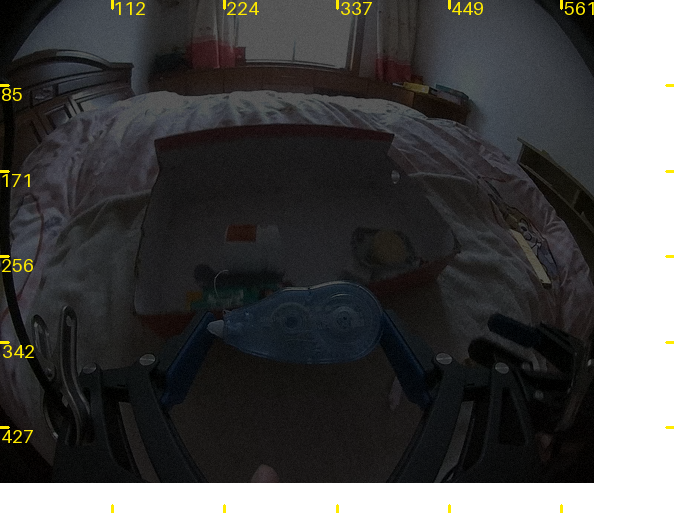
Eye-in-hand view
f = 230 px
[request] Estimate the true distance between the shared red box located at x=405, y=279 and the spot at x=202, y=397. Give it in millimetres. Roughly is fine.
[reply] Around 180mm.
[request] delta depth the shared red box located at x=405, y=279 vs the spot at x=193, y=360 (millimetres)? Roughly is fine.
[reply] My estimate is 89mm.
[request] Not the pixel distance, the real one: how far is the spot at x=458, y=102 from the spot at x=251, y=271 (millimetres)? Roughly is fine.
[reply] Around 2457mm.
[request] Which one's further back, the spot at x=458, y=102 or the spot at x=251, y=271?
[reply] The spot at x=458, y=102 is the farther one.
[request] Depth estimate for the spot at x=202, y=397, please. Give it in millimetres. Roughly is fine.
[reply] That's 126mm.
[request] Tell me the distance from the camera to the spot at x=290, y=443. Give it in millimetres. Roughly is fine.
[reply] 111mm from the camera.
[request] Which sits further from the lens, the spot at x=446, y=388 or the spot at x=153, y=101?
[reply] The spot at x=153, y=101 is deeper.
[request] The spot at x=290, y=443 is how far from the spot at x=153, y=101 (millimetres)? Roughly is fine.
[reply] approx 1124mm
